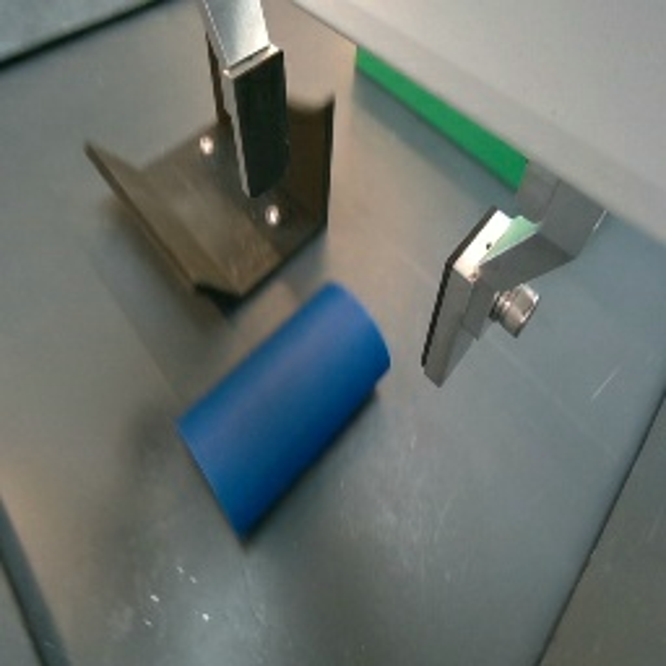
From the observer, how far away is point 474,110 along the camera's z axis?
0.236 feet

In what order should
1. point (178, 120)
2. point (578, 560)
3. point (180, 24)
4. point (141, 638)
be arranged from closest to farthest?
1. point (141, 638)
2. point (578, 560)
3. point (178, 120)
4. point (180, 24)

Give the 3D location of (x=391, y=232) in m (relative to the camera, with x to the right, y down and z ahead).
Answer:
(0.047, -0.053, 0.288)

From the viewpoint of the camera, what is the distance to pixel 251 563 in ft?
0.620

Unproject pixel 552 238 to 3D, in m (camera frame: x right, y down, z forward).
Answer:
(0.050, -0.016, 0.088)

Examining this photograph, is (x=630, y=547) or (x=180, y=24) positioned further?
(x=180, y=24)

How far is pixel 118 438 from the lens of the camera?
0.696 ft

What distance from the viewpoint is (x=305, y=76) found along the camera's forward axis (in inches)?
14.49

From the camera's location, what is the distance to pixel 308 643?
0.176 meters

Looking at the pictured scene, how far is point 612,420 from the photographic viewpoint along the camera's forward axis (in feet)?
0.758

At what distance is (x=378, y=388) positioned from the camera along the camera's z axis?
233mm

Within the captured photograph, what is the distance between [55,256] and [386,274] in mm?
217

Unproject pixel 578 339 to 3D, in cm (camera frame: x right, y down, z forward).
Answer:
(16.1, 0.3, 25.5)

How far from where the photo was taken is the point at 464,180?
1.039 ft

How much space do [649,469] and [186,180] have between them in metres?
0.309

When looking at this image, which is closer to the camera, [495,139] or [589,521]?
[589,521]

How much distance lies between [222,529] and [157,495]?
3.6 centimetres

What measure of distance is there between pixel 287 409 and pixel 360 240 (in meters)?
0.129

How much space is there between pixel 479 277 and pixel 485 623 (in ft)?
0.448

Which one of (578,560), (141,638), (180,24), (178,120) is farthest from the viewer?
(180,24)

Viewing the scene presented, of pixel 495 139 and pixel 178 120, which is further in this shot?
pixel 178 120

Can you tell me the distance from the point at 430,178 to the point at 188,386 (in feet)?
0.704

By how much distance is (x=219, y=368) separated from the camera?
234mm
